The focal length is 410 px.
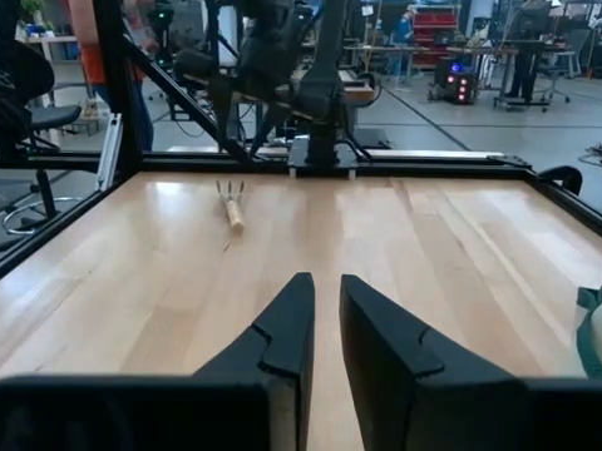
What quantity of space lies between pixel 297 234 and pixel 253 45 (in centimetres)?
23.5

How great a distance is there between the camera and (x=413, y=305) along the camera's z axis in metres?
0.399

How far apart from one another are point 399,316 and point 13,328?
397 mm

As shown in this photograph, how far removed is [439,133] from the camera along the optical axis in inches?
181.34

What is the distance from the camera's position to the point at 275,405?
3.8 cm

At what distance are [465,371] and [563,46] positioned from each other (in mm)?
6455

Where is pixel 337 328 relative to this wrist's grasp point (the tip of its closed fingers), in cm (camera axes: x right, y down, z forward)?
(2.5, 7.5, 25.7)

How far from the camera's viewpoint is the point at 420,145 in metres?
4.173

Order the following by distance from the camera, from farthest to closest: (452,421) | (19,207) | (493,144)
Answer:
(493,144)
(19,207)
(452,421)

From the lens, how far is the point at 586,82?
532.9cm

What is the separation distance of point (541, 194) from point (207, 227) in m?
0.544

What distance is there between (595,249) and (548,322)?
0.633 ft

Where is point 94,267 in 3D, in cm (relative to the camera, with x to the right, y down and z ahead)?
(-23.2, 4.7, 45.1)

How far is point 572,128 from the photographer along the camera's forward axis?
16.177 ft

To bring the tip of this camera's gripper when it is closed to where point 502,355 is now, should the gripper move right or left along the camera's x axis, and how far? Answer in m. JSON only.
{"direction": "right", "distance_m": 0.159}

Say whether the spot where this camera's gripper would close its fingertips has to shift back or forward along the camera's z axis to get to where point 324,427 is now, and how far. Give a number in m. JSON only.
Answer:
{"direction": "forward", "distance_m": 0.164}

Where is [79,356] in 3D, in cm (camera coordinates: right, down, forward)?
(-18.1, 10.7, 32.6)

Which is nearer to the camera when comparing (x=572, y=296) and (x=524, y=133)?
(x=572, y=296)

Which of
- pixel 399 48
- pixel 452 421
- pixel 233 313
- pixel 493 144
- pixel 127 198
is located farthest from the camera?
pixel 399 48

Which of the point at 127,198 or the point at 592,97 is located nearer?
the point at 127,198

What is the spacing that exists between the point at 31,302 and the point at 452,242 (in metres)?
0.478

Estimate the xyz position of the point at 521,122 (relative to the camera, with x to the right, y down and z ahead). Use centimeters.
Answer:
(275.7, -129.8, 512.8)

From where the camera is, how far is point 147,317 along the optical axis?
375 millimetres

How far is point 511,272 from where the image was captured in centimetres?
45.8

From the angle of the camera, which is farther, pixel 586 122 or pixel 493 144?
pixel 586 122

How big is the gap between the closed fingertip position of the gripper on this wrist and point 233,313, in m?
0.290

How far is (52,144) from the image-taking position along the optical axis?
0.833m
